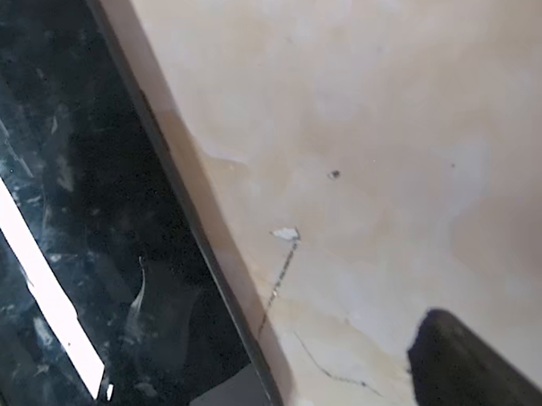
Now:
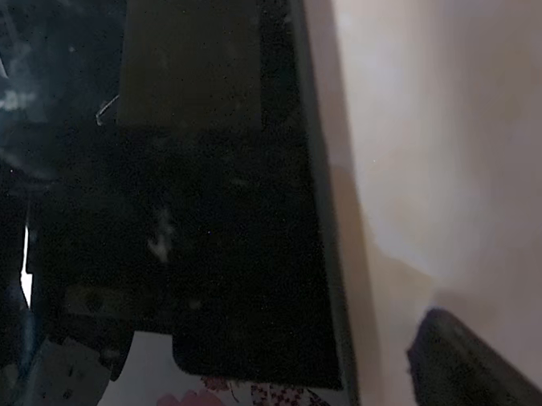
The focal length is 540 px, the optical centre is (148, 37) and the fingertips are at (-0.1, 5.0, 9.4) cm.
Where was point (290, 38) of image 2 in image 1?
[103, 41]
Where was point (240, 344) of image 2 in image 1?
[129, 230]
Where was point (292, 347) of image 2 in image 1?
[159, 223]
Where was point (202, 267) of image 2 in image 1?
[94, 188]
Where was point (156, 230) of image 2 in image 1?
[61, 172]
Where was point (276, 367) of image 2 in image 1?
[154, 239]
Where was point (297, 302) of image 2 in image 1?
[154, 195]
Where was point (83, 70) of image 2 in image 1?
out of view
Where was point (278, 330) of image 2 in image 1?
[147, 210]
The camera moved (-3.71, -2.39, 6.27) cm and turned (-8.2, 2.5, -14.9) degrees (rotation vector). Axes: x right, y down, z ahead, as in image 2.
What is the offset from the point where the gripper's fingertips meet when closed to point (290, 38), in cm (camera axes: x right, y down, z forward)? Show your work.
In image 1: (103, 41)
Lens distortion: small
Corrected for the turn = (103, 41) rotated by (8.2, -2.5, 14.9) degrees = (89, -51)
Disparity in x = 89 - 290 = -201 px
Pixels from centre = 89 - 148 = -59 px
Depth = (focal length * move right - pixels from centre * move ahead) / disparity = (540 * (-3.71) - (-59) * 6.27) / (-201) = (-2003.4 - (-369.93)) / (-201) = -1633.47 / (-201) = 8.1 cm
Right of the camera = (x - centre x) * depth / focal length = (290 - 148) * 8.1 / 540 = 2.1 cm
Down from the camera = (y - centre y) * depth / focal length = (38 - 37) * 8.1 / 540 = 0.0 cm
Offset = (right, down, depth) - fingertips = (2.1, 0.0, 8.1) - (-0.1, 5.0, 9.4) = (2.2, -5.0, -1.3) cm
Is that point where the fingertips would close? no
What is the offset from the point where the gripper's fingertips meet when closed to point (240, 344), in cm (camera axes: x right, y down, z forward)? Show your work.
In image 1: (129, 230)
Lens distortion: small
Corrected for the turn = (129, 230) rotated by (8.2, -2.5, 14.9) degrees = (69, 134)
Disparity in y = 134 - 344 = -210 px
Pixels from centre = 134 - 37 = 97 px
Depth = (focal length * move down - pixels from centre * move ahead) / disparity = (540 * (-2.39) - 97 * 6.27) / (-210) = (-1290.6 - 608.19) / (-210) = -1898.79 / (-210) = 9.0 cm
Right of the camera ~ 1.6 cm
Down from the camera ~ 4.8 cm
Offset = (right, down, depth) - fingertips = (1.6, 4.8, 9.0) - (-0.1, 5.0, 9.4) = (1.7, -0.2, -0.4) cm
Is that point where the fingertips would close? yes
